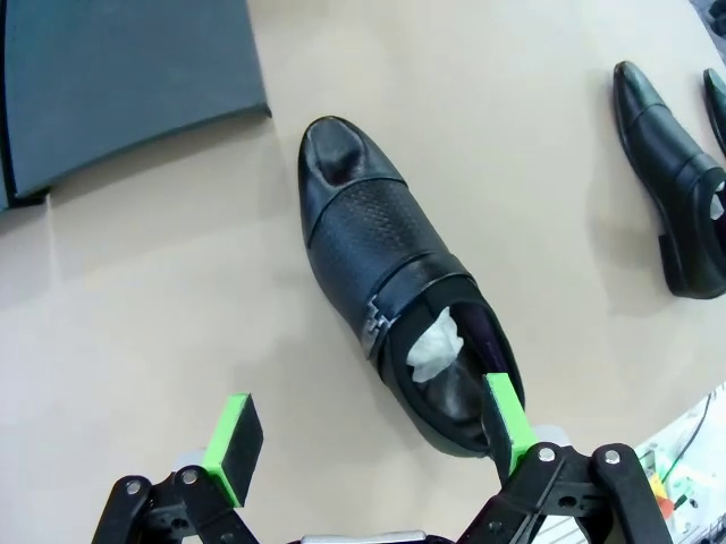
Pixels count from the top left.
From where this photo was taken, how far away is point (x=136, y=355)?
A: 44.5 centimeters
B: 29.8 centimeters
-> B
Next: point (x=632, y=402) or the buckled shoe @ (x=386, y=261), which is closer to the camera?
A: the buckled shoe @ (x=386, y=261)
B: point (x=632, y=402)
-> A
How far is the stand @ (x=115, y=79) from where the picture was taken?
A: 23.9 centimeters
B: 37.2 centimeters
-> A
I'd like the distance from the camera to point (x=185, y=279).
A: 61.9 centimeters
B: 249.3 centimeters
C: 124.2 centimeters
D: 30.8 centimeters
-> D
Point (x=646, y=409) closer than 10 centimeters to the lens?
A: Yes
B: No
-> B
